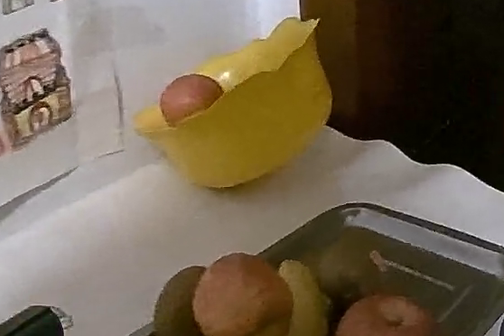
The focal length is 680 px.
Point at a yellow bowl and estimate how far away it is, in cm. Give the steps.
Position in the image: (271, 112)
Endpoints: (165, 155), (323, 72)
Size in pixels = √((323 − 165)² + (155 − 72)²) = 178 px
True size ≈ 17.0 cm
Depth = focal length × true size ÷ size in pixels = 680 × 17.0 ÷ 178 = 64.9 cm
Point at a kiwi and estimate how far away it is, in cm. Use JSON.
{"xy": [175, 332], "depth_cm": 45.7}
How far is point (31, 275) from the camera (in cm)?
56.8
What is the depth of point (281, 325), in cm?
43.2
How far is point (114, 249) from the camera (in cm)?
60.3
